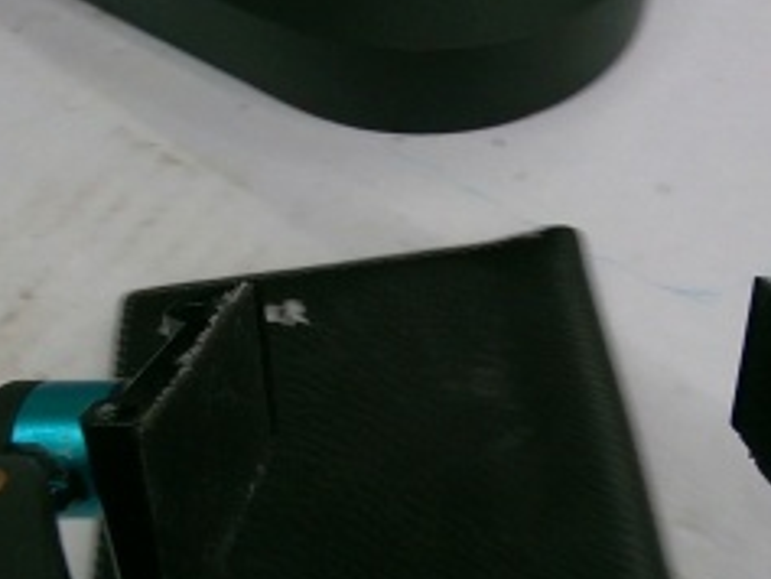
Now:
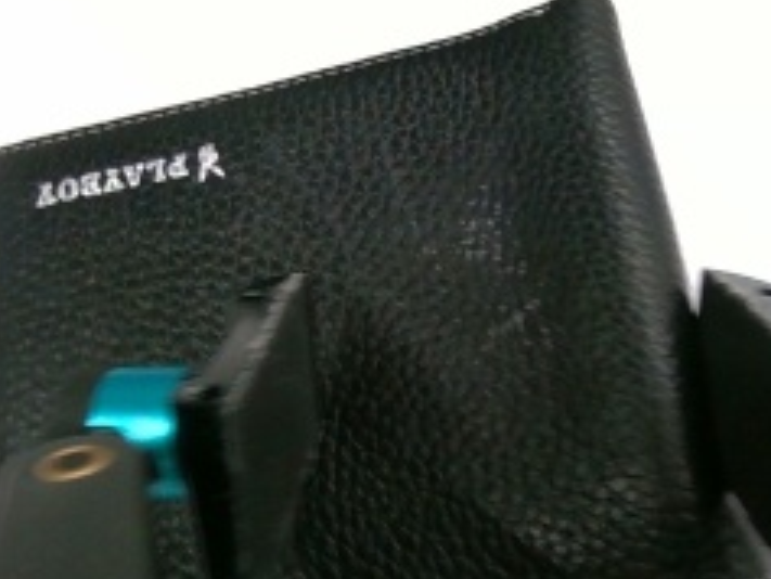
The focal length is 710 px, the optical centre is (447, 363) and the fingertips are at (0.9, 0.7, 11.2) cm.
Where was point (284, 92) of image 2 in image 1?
[353, 270]
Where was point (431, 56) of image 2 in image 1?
[458, 257]
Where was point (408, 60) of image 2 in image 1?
[444, 257]
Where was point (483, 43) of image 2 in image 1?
[493, 252]
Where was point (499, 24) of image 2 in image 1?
[504, 239]
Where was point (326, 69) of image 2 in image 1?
[386, 258]
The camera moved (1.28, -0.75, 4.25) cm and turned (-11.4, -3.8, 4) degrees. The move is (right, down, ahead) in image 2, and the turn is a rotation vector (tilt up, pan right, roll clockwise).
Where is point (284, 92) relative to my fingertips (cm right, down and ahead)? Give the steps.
In image 1: (353, 270)
Lens distortion: small
Corrected for the turn = (353, 270) rotated by (11.4, 3.8, -4) degrees = (386, 127)
Parallax in x = 386 - 284 = 102 px
Pixels from centre = 386 - 447 = -61 px
Depth = (focal length * move right - pixels from centre * move ahead) / parallax = (710 * 1.28 - (-61) * 4.25) / 102 = (908.8 - (-259.25)) / 102 = 1168.05 / 102 = 11.5 cm
Right of the camera = (x - centre x) * depth / focal length = (284 - 447) * 11.5 / 710 = -2.6 cm
Down from the camera = (y - centre y) * depth / focal length = (92 - 363) * 11.5 / 710 = -4.4 cm
From the fingertips = (right, down, depth) - fingertips = (-2.6, -4.4, 11.5) - (0.9, 0.7, 11.2) = (-3.5, -5.1, 0.3) cm
Would the fingertips close on that exact spot? no
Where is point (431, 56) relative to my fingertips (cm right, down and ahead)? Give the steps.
In image 1: (458, 257)
Lens distortion: small
Corrected for the turn = (458, 257) rotated by (11.4, 3.8, -4) degrees = (494, 103)
Parallax in x = 494 - 431 = 63 px
Pixels from centre = 494 - 447 = 47 px
Depth = (focal length * move right - pixels from centre * move ahead) / parallax = (710 * 1.28 - 47 * 4.25) / 63 = (908.8 - 199.75) / 63 = 709.05 / 63 = 11.3 cm
Right of the camera = (x - centre x) * depth / focal length = (431 - 447) * 11.3 / 710 = -0.3 cm
Down from the camera = (y - centre y) * depth / focal length = (56 - 363) * 11.3 / 710 = -4.9 cm
From the fingertips = (right, down, depth) - fingertips = (-0.3, -4.9, 11.3) - (0.9, 0.7, 11.2) = (-1.2, -5.6, 0.1) cm
Would the fingertips close on that exact spot? no
